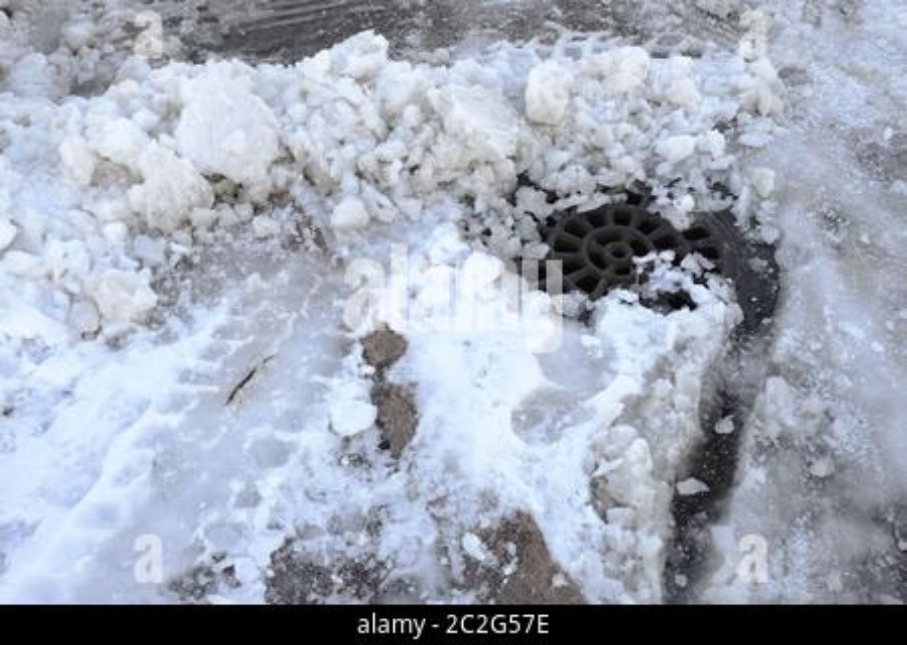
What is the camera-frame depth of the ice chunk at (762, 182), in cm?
388.9
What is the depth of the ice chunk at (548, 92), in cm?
390.4
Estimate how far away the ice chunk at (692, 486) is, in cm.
312.9
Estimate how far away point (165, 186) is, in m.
3.570
